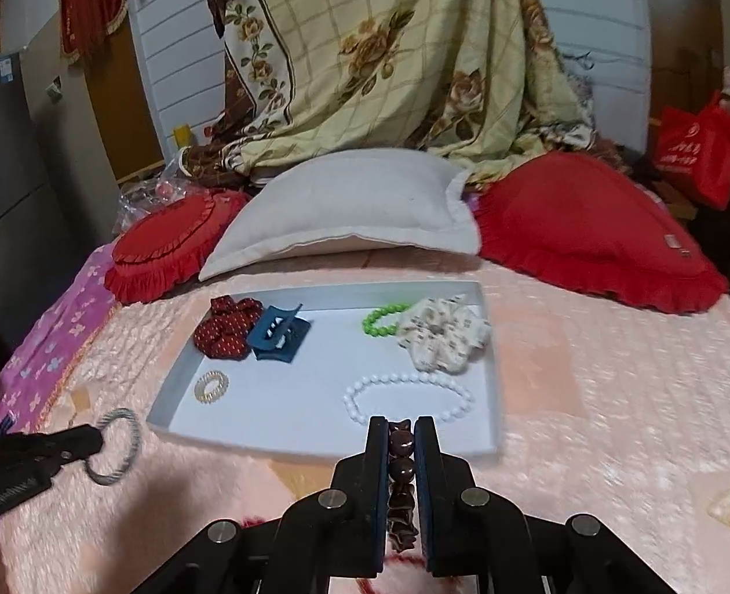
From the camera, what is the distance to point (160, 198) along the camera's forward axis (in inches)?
37.33

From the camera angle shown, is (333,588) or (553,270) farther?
(553,270)

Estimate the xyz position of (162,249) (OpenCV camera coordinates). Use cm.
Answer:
(-35.4, -9.2, 55.2)

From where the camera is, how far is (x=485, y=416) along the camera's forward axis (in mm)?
281

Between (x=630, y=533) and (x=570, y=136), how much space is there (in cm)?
97.8

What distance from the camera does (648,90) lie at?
74.3cm

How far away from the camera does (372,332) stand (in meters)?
0.38

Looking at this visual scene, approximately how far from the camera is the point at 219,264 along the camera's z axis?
0.53 metres

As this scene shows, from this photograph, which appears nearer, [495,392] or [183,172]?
[495,392]

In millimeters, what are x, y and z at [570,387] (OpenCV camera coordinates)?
(190, 80, 284)

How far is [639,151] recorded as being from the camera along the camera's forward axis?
0.89m

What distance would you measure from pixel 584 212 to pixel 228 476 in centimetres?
51.7

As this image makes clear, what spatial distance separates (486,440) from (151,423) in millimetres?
318

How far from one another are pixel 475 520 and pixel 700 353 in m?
0.42

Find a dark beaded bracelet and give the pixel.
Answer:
(402, 473)

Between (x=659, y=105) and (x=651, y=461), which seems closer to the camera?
(x=651, y=461)

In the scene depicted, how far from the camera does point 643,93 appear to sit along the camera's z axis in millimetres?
762

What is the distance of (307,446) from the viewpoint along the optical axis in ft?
0.95
